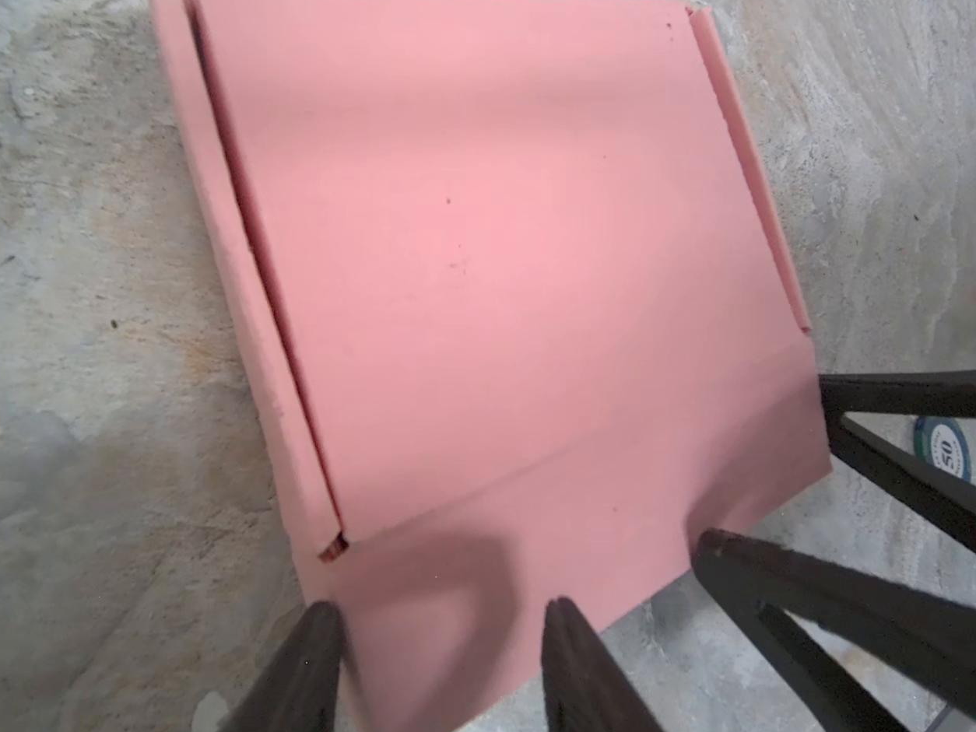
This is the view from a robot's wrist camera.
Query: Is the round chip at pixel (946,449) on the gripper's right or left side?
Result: Right, as far as I can tell.
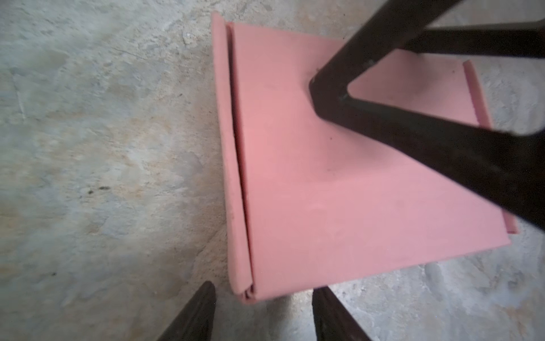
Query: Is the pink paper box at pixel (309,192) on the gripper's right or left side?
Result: Right, as far as I can tell.
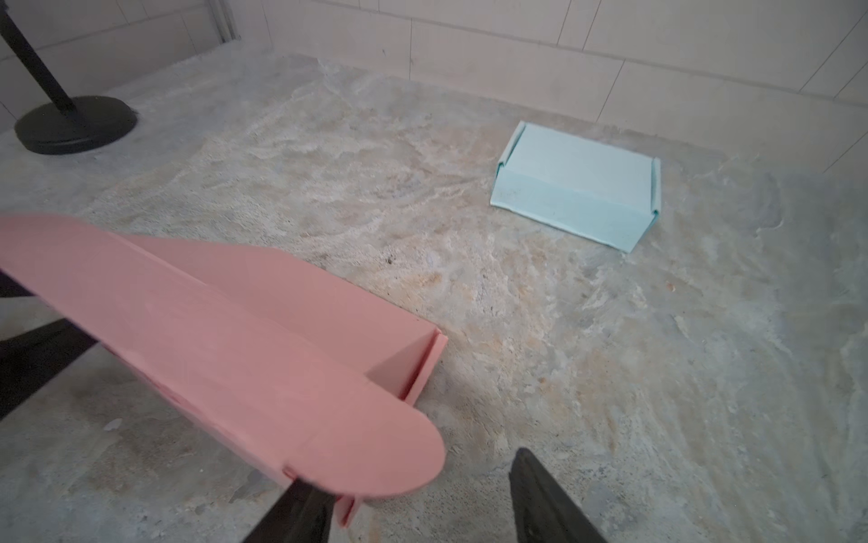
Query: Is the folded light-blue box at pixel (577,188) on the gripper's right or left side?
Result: Right, as far as I can tell.
